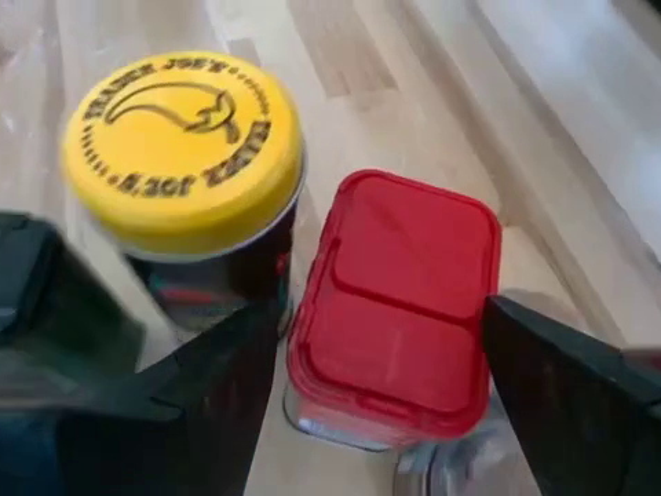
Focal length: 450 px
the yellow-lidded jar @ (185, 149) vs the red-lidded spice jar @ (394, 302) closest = The yellow-lidded jar
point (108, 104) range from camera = 3.4 in
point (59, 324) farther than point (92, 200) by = 1.5 in
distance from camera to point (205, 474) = 2.6 in
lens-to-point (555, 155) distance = 9.2 in
